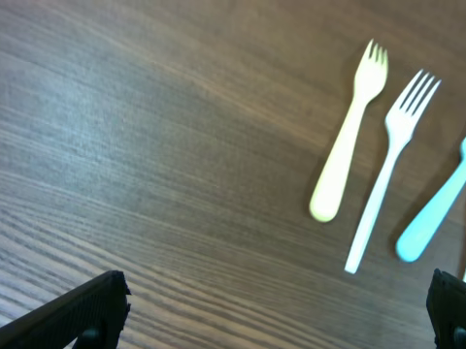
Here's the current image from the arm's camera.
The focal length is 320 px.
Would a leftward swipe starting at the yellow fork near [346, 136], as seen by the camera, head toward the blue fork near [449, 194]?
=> no
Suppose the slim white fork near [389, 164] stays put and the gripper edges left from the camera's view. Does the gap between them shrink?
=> no
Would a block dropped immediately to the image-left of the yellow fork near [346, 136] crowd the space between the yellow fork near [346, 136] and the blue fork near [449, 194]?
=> no
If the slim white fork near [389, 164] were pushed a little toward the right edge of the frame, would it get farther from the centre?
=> yes
